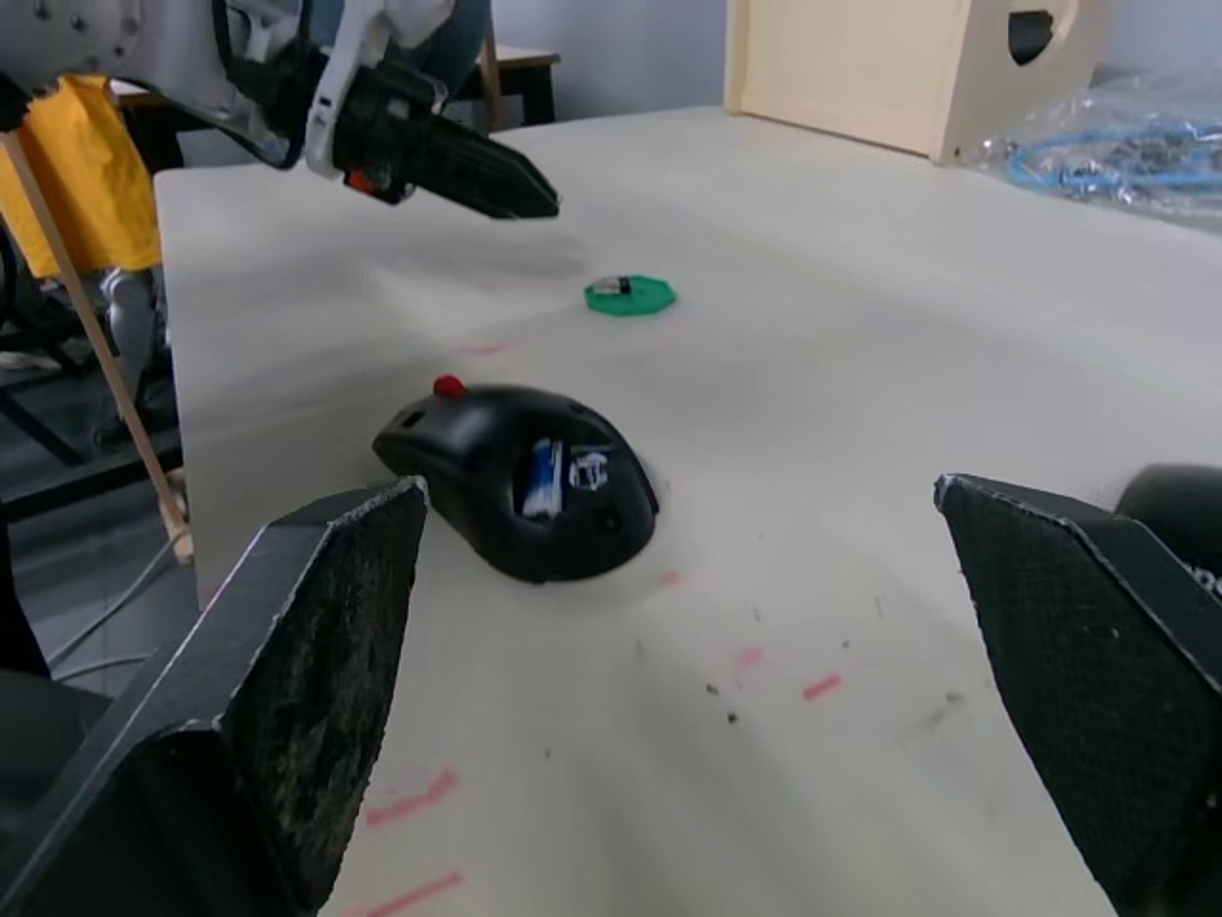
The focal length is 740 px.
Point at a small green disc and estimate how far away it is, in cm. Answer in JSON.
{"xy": [652, 295], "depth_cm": 39.2}
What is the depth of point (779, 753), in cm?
16.8
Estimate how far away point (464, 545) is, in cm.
23.6
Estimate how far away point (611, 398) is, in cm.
30.9
